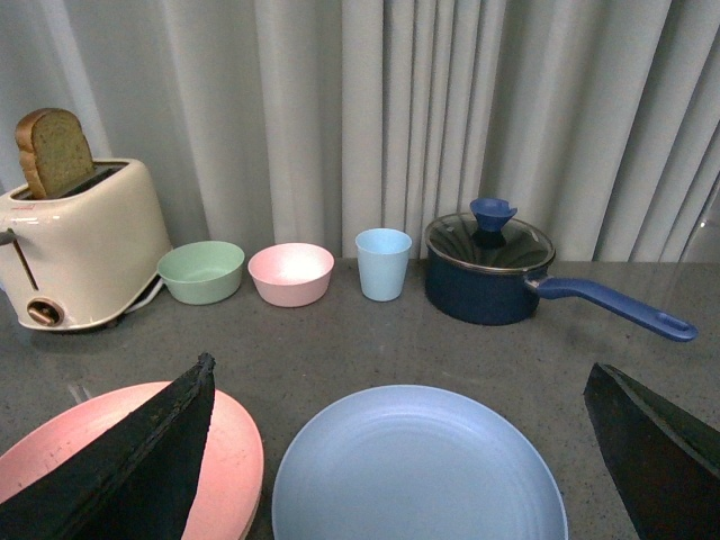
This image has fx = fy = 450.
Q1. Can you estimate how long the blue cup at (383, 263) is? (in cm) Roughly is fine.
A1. 10 cm

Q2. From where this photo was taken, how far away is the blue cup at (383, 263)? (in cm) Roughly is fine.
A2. 59 cm

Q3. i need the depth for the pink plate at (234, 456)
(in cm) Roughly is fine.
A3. 38 cm

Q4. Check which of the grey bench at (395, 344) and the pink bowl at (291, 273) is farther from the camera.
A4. the pink bowl

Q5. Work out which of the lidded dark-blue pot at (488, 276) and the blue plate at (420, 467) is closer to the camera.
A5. the blue plate

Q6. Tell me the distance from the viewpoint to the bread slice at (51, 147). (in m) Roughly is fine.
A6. 0.53 m

